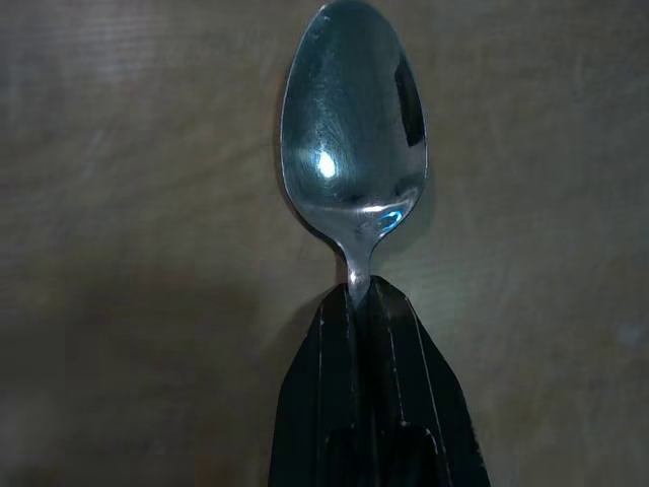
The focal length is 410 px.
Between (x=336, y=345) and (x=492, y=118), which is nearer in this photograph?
(x=336, y=345)

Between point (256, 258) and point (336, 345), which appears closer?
point (336, 345)

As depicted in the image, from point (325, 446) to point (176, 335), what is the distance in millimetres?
55

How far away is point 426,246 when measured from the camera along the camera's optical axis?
120mm

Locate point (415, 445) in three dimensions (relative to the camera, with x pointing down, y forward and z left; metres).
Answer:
(0.032, 0.065, -0.013)

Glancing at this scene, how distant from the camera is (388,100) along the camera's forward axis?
0.109m

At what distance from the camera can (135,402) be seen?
9.9 centimetres

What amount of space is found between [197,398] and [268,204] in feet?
0.172

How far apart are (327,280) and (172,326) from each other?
4.1 cm

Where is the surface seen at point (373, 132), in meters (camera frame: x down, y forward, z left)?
(-0.029, 0.108, -0.011)

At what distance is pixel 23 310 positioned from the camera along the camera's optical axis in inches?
3.85

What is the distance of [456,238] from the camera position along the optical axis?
0.400ft

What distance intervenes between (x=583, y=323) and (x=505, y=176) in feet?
0.166

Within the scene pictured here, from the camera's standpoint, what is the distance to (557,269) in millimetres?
127

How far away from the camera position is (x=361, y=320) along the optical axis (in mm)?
97

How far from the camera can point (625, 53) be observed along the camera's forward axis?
0.472 ft

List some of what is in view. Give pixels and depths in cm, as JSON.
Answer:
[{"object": "metal spoon", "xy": [353, 142], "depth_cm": 10.7}]

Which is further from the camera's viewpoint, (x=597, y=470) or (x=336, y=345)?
(x=597, y=470)
